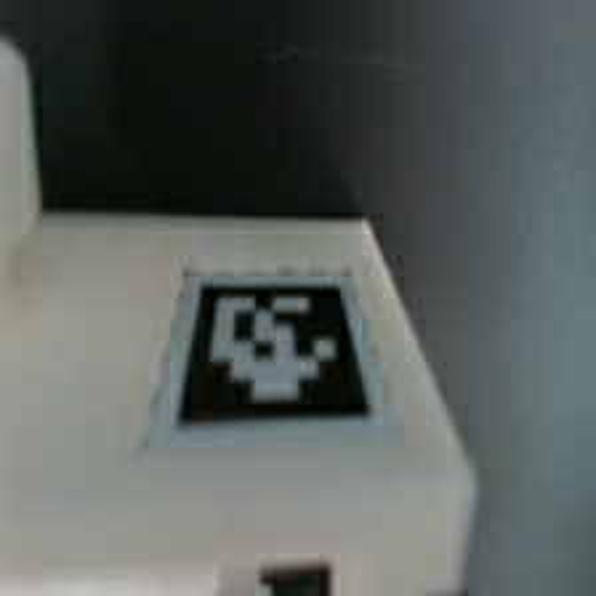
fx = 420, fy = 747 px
<question>which is nearer, point (296, 46) or point (554, 504)
Reply in plain English.</question>
<answer>Of point (296, 46) and point (554, 504), the shallower in depth is point (296, 46).</answer>
<question>What depth would a depth sensor at the camera report for point (333, 83) in cm? Reply in plain English.</question>
<answer>The image puts point (333, 83) at a depth of 7.2 centimetres.</answer>
<question>What is the distance between the camera and point (432, 325) in cm? Reply in plain English.</question>
<answer>The camera is separated from point (432, 325) by 8.5 centimetres.</answer>
<question>Guess how far point (86, 121) is from the lens. I need it in cm. Reply in plain English.</question>
<answer>The camera sees point (86, 121) at a depth of 7.0 centimetres.</answer>
